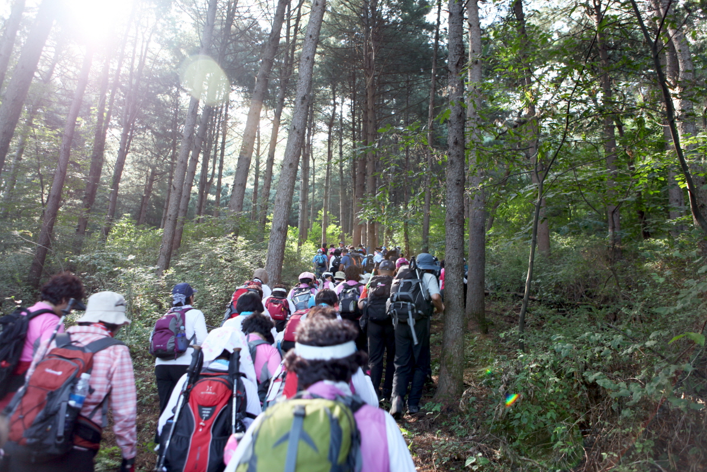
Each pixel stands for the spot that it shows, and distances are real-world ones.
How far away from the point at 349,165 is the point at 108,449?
26.8 meters

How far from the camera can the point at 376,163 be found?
23505 mm

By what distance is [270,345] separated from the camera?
12.2 feet

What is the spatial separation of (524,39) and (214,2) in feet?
38.3

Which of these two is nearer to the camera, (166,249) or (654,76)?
(654,76)

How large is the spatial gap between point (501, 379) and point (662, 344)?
1.68m

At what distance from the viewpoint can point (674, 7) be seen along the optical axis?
26.1 ft

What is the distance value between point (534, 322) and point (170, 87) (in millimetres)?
23988

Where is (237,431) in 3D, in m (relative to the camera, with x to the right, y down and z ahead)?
(-0.83, 1.41, 2.80)

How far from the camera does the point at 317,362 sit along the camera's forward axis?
194 cm

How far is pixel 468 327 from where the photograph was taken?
8.80 metres

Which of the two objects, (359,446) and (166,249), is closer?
(359,446)

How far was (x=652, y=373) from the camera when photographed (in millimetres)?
3675

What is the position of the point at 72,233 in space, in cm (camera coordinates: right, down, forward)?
(-992, -7, 1376)

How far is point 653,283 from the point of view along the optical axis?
543 cm

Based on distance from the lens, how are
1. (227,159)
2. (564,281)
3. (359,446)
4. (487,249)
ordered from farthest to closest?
1. (227,159)
2. (487,249)
3. (564,281)
4. (359,446)

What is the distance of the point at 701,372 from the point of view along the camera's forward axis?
11.5ft

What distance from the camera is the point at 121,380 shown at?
8.61 ft

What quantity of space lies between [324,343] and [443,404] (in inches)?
150

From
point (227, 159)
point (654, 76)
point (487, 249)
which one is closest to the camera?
point (654, 76)

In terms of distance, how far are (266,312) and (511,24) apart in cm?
592

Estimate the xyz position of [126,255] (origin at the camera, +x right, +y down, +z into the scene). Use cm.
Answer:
(-778, 66, 1334)

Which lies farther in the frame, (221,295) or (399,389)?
(221,295)
